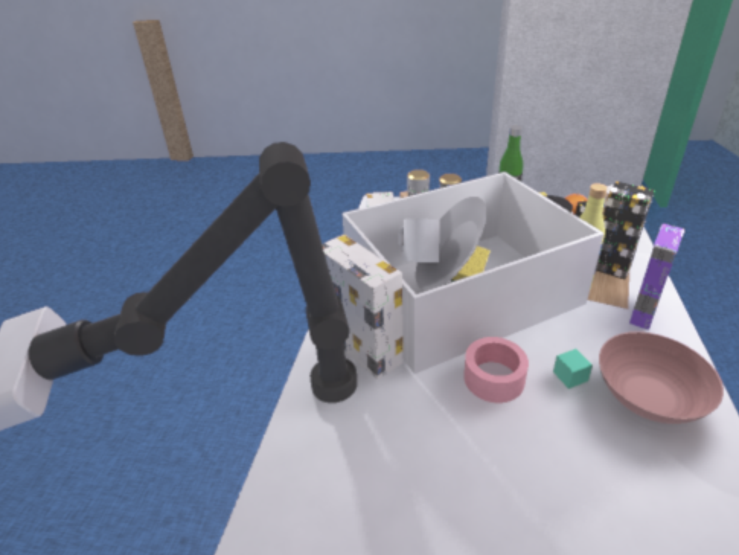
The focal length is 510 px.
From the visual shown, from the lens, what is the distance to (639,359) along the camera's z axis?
34.09 inches

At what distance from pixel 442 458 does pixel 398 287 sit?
0.26 meters

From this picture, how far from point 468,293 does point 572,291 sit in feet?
0.87

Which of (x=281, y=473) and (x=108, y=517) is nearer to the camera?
(x=281, y=473)

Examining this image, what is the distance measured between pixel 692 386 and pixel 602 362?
147 mm

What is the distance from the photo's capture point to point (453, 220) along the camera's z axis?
1.06m

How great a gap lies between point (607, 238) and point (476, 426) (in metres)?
0.52

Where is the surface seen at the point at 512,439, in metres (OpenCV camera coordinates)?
(0.220, 0.246, 0.777)

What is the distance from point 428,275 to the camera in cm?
103.3

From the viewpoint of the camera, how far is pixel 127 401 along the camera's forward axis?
1.99 m

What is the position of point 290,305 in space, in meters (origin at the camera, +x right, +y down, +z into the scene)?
(-0.359, 0.127, 2.391)

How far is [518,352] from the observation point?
0.85 meters

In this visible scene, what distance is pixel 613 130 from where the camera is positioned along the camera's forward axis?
6.091 ft

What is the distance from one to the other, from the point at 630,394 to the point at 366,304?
1.511 feet

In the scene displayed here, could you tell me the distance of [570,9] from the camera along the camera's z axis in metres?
1.65

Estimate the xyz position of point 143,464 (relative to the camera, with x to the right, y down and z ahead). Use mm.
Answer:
(-738, 612, 1774)

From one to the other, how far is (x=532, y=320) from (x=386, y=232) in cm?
34.9

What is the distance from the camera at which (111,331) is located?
698 mm

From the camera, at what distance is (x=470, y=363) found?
84.1cm
